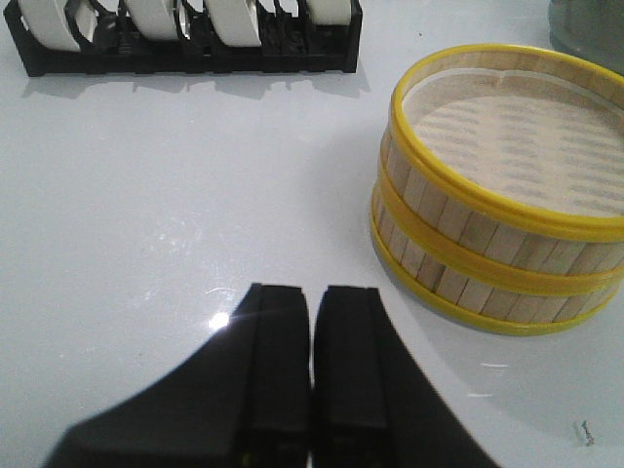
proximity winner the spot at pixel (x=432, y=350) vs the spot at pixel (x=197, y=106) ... The spot at pixel (x=432, y=350)
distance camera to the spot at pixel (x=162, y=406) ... 70 millimeters
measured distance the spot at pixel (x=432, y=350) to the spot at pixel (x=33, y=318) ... 301 millimeters
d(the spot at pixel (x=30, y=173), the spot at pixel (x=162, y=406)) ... 474 millimeters
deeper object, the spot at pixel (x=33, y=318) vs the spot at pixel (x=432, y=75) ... The spot at pixel (x=432, y=75)
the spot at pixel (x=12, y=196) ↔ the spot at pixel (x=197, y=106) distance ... 212 millimeters
